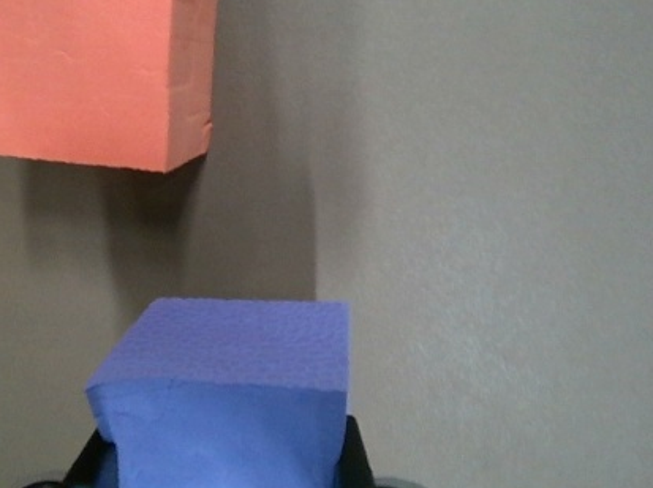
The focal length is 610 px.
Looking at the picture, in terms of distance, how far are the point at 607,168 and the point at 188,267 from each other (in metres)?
0.148

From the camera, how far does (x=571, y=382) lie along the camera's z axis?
0.231m

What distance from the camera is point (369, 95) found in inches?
8.17

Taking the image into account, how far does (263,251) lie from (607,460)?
15.0 cm

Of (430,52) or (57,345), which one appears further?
(57,345)

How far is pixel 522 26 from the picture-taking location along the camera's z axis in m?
0.203

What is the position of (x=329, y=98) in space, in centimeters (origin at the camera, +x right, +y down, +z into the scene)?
(0.1, -4.9, 20.8)

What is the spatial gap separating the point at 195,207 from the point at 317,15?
78 mm

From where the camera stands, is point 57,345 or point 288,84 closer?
point 288,84

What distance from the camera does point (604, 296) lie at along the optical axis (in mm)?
223

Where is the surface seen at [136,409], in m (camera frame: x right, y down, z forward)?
(-0.041, 0.036, 0.131)

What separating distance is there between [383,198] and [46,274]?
0.420 ft

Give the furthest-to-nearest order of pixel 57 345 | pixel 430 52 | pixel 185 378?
pixel 57 345, pixel 430 52, pixel 185 378

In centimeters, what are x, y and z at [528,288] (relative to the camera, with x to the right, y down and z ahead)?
(7.0, 1.5, 22.3)

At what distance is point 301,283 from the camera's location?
223mm

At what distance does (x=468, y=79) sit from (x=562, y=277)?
0.076 metres

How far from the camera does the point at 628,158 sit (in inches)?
8.35

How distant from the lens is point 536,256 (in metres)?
0.220

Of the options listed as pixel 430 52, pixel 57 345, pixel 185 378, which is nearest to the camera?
pixel 185 378

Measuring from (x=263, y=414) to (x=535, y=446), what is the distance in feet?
0.474

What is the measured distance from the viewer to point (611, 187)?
0.214 meters

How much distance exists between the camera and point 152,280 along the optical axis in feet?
0.731
